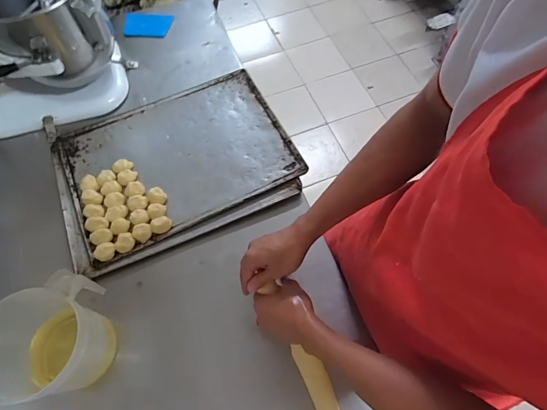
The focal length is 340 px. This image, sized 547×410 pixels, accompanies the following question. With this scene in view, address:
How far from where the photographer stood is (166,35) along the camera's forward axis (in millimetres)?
904

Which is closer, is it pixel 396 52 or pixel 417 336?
pixel 417 336

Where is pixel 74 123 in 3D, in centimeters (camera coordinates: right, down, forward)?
(-45.5, -18.7, 77.6)

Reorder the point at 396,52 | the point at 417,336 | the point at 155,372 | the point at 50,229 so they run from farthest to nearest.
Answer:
the point at 396,52 > the point at 50,229 > the point at 155,372 > the point at 417,336

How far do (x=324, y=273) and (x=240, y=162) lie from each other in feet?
0.942

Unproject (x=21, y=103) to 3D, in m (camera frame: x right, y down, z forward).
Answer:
(-0.554, -0.224, 0.746)

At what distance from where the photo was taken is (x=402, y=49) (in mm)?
1980

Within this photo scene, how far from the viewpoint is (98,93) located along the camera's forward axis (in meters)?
0.803

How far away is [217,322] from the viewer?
0.609 m

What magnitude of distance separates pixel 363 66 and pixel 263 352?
178.9 cm

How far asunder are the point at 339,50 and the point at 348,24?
0.212m

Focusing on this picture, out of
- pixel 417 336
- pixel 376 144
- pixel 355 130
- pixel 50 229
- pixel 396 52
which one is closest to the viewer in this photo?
pixel 417 336

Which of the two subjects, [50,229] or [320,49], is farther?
[320,49]

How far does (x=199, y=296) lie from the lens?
2.054ft

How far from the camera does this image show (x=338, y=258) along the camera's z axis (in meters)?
0.649

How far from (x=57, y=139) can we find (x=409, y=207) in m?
0.742

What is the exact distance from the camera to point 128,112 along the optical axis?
0.775 m

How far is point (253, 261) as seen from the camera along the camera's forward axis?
0.503 meters

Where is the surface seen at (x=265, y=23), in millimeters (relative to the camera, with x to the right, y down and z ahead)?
(-54, -1156, 2160)

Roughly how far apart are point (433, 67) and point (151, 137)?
175.2 centimetres

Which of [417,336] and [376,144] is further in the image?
[376,144]

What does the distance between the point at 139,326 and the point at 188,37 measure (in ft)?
2.396

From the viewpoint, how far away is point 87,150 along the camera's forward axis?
73.3 centimetres
